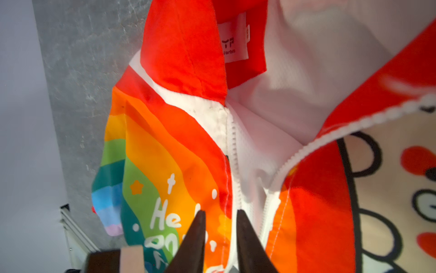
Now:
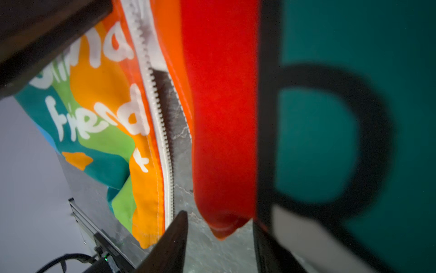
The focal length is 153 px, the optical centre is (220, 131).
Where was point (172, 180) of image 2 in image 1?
out of view
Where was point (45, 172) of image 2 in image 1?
[44, 183]
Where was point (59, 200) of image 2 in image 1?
[52, 208]
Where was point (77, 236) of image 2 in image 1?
[62, 241]
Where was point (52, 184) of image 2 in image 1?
[48, 195]
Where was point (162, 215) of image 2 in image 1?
out of view
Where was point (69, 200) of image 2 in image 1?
[61, 207]
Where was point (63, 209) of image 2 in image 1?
[53, 217]
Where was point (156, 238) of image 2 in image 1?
out of view
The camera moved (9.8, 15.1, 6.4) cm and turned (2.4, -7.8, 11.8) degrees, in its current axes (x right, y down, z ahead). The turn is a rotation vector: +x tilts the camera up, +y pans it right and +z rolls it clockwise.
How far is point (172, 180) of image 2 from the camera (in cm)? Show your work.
Match in image 1: out of view, so can't triangulate
Estimated depth ≈ 13.6 cm
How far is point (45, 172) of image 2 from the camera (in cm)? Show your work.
Match in image 1: (44, 183)
Lens distortion: small
Corrected for the turn = (44, 183) rotated by (-2.4, 7.8, -11.8) degrees = (96, 213)
Shift in x = 96 - 45 = 51 px
Pixels from centre = 96 - 220 = -124 px
Depth = (focal length × move right - pixels from centre × move ahead) / shift = (153 × 9.8 - (-124) × 6.4) / 51 = (1499.4 - (-793.6)) / 51 = 2293 / 51 = 45.0 cm
